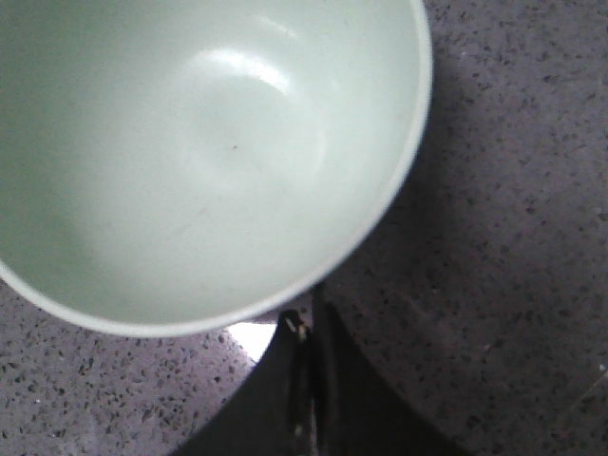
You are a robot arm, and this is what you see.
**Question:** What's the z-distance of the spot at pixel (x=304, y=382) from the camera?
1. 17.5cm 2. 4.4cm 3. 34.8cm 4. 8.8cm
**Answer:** 4. 8.8cm

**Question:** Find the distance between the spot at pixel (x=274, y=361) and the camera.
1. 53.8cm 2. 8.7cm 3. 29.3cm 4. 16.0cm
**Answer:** 2. 8.7cm

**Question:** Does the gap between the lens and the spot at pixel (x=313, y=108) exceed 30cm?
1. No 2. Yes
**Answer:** 1. No

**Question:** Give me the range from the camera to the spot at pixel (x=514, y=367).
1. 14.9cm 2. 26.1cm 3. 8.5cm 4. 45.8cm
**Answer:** 1. 14.9cm

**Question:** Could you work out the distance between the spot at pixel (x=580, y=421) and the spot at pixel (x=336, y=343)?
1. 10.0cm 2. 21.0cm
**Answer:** 1. 10.0cm

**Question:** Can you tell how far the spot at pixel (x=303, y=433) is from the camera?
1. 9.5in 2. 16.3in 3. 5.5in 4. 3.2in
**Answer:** 4. 3.2in

